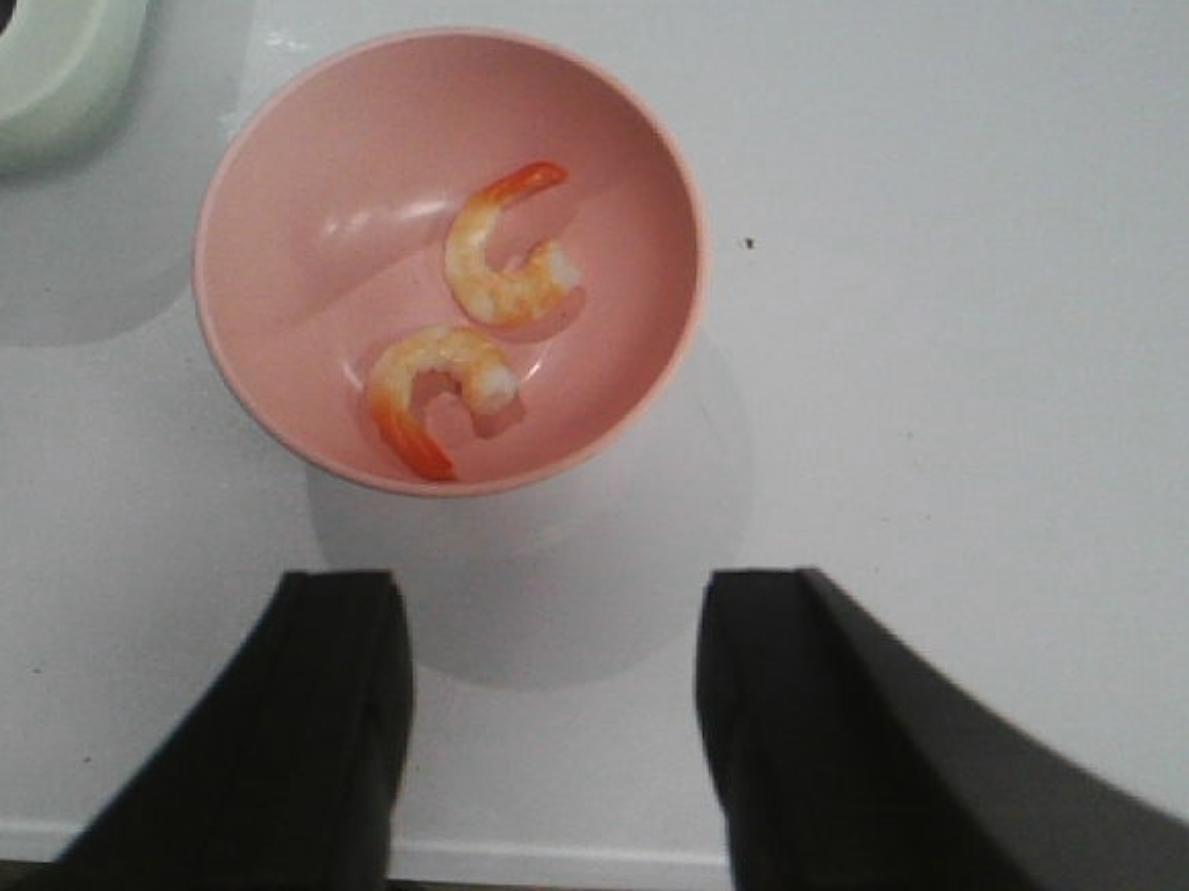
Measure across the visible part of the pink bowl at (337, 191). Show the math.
True size ≈ 13.2 cm
Edges: (196, 261), (703, 261)
Size in the image = 703 - 196 = 507 px
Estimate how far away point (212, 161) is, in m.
0.342
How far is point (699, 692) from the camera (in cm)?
11.4
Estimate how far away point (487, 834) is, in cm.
27.7
